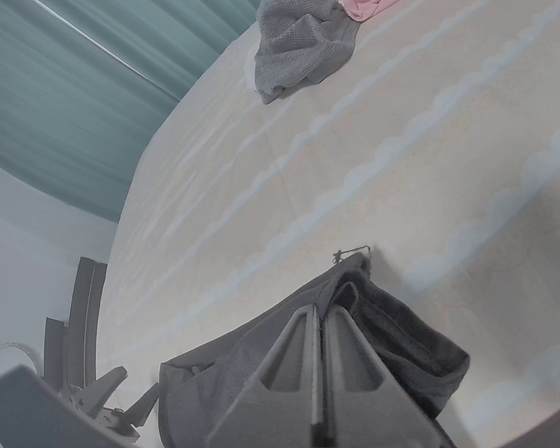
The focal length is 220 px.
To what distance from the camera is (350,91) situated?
0.564ft

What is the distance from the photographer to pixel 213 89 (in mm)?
566

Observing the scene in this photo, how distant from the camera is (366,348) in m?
0.06

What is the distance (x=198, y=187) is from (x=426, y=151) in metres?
0.31

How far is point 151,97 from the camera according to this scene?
48.76 inches

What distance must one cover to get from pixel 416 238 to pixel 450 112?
0.09m

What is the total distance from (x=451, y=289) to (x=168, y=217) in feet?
1.37

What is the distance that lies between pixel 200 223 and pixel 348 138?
0.21 m

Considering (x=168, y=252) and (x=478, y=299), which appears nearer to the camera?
(x=478, y=299)

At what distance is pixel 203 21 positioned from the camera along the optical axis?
2.981 ft

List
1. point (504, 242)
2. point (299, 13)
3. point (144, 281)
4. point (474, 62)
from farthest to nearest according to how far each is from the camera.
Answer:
point (144, 281)
point (299, 13)
point (474, 62)
point (504, 242)

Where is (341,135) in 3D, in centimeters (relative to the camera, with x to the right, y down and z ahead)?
(5.0, -7.3, 16.4)

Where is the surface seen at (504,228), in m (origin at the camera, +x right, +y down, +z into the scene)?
(0.109, 0.006, 0.072)

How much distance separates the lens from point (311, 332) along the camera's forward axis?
75 millimetres

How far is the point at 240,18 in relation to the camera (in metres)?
0.93

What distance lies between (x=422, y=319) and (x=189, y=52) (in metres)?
1.58

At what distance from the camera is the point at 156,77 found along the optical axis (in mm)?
1135

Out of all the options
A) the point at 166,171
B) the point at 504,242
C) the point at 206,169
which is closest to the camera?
the point at 504,242

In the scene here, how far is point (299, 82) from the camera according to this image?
0.24 meters

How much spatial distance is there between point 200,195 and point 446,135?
11.96 inches

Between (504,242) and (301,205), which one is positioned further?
(301,205)

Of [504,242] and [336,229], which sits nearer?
[504,242]

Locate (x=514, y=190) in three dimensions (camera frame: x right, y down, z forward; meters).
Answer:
(0.119, -0.013, 0.070)
